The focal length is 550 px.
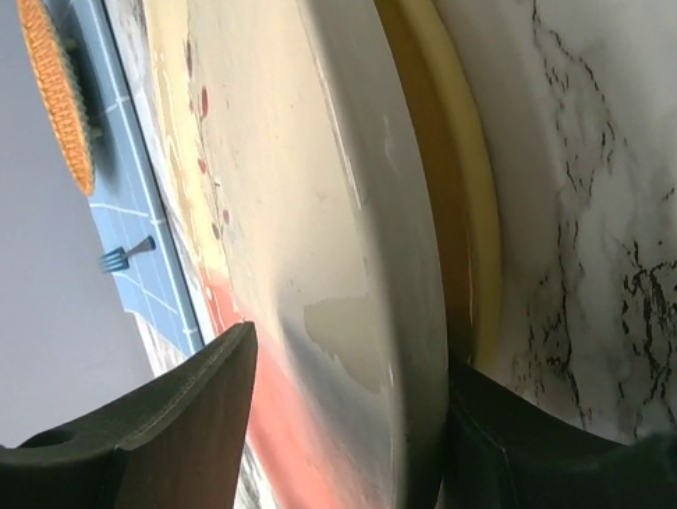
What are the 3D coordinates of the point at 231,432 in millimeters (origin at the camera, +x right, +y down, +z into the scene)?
(-24, 40, 121)

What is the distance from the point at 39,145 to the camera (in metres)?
0.624

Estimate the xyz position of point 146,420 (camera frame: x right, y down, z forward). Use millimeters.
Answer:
(-29, 25, 83)

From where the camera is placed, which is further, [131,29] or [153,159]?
[153,159]

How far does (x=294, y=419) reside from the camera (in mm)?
195

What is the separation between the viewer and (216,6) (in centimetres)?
16.5

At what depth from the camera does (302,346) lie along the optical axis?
0.573 feet

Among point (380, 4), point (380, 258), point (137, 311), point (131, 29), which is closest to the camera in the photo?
point (380, 258)

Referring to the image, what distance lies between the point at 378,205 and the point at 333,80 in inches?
0.79

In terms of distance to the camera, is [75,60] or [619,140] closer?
[619,140]

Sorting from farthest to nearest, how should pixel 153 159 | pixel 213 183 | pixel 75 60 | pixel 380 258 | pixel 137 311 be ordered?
pixel 137 311
pixel 75 60
pixel 153 159
pixel 213 183
pixel 380 258

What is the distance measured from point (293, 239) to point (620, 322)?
0.306ft

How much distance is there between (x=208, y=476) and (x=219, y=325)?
172mm

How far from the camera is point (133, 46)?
322 mm

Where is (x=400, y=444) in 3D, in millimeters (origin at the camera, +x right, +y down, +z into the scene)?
(11, 33, 93)

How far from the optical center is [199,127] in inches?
8.41

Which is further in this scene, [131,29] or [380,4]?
[131,29]

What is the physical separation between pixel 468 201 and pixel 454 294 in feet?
0.074

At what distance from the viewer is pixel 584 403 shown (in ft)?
0.393

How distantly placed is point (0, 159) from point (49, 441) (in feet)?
2.103

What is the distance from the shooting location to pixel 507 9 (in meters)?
0.106

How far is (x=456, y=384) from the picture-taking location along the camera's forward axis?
99 mm

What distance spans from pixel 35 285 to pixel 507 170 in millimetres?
651
